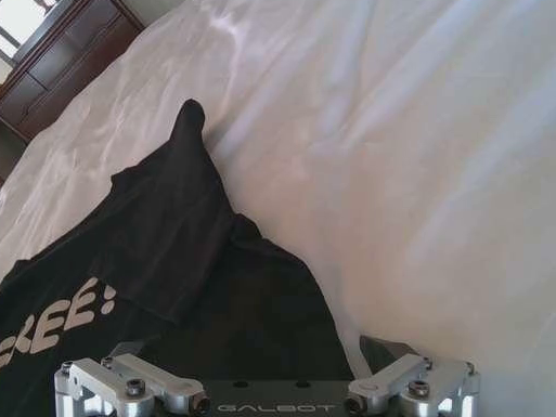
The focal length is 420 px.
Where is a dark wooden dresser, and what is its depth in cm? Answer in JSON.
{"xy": [98, 27], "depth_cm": 258.3}
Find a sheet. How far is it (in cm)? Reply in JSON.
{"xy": [399, 130], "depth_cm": 25.5}
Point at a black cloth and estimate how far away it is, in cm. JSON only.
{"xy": [170, 271], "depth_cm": 32.2}
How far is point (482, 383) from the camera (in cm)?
15.0
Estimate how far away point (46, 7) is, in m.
2.82
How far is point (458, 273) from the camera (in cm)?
18.1
